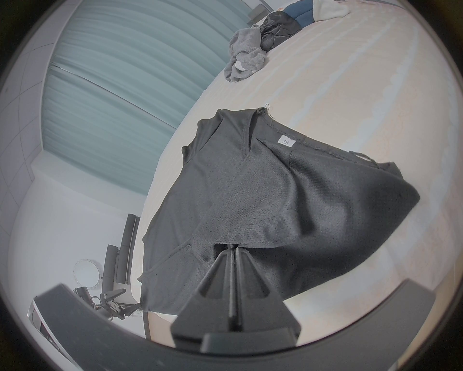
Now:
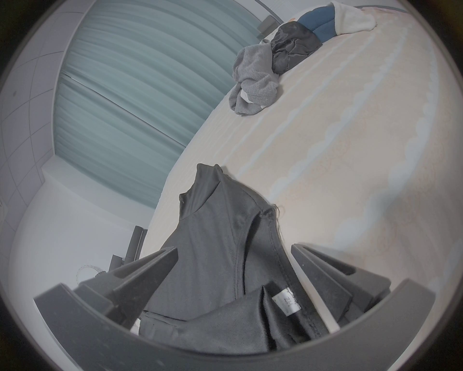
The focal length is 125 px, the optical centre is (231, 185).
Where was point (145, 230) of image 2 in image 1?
[139, 217]
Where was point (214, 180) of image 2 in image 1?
[218, 120]
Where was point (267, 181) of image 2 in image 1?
[259, 103]
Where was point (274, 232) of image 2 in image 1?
[267, 118]
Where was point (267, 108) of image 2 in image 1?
[257, 72]
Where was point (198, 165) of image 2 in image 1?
[199, 122]
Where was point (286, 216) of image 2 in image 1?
[273, 110]
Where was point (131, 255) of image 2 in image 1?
[126, 243]
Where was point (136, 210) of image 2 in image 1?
[129, 198]
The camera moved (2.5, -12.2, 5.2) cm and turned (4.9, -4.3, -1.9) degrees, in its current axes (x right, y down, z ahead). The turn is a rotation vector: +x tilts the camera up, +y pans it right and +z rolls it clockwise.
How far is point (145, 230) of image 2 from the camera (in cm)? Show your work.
Match in image 1: (139, 217)
Lens distortion: too large to triangulate
Depth ≈ 196.3 cm
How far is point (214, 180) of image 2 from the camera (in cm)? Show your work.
Match in image 1: (218, 120)
Lens distortion: too large to triangulate
Depth ≈ 23.9 cm
